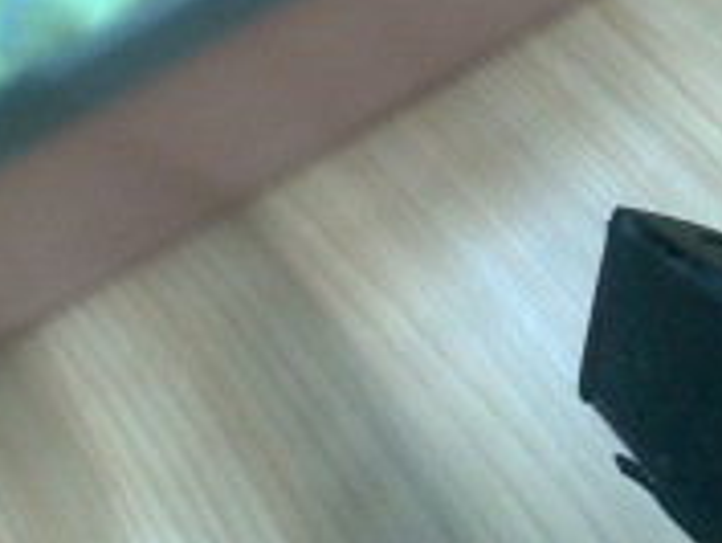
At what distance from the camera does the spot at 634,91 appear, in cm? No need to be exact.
25 cm
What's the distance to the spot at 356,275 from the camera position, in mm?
228 mm
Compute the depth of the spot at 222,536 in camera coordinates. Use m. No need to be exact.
0.20 m
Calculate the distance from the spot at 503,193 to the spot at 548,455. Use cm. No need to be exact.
7 cm
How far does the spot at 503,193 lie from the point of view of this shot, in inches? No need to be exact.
9 in
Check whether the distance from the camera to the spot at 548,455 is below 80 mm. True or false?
false
